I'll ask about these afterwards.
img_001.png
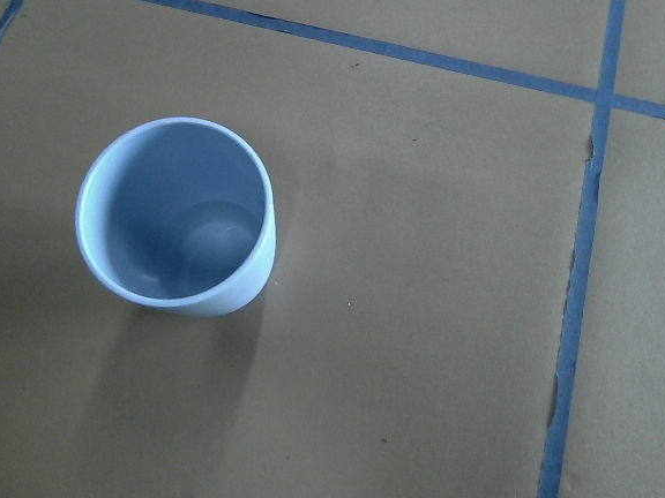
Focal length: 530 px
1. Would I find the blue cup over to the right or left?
left
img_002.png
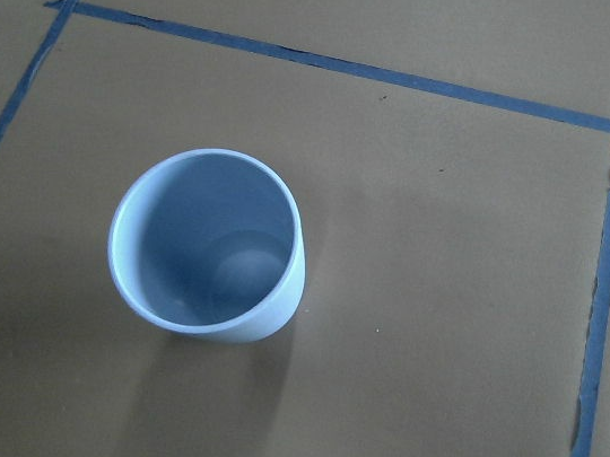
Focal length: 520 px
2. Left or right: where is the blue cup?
left
